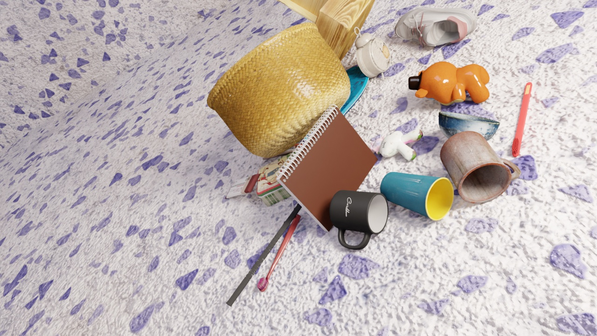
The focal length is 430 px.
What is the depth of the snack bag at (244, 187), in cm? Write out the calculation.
Edges: (225, 197), (259, 174)
True span parallel to the image plane ≈ 10.5 cm
Apparent span = √((259 - 225)² + (197 - 174)²) = 41 px
Distance from the camera = focal length · true span / apparent span = 430 · 10.5 / 41 = 110.1 cm
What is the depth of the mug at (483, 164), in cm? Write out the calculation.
Edges: (447, 139), (502, 193)
True span parallel to the image plane ≈ 13.8 cm
Apparent span = √((502 - 447)² + (193 - 139)²) = 77 px
Distance from the camera = focal length · true span / apparent span = 430 · 13.8 / 77 = 77.1 cm
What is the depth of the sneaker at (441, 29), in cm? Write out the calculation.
Edges: (395, 26), (476, 28)
True span parallel to the image plane ≈ 22.0 cm
Apparent span = √((476 - 395)² + (28 - 26)²) = 81 px
Distance from the camera = focal length · true span / apparent span = 430 · 22.0 / 81 = 116.8 cm
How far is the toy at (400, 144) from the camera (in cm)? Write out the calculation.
Edges: (373, 150), (422, 131)
True span parallel to the image plane ≈ 11.6 cm
Apparent span = √((422 - 373)² + (150 - 131)²) = 53 px
Distance from the camera = focal length · true span / apparent span = 430 · 11.6 / 53 = 94.1 cm
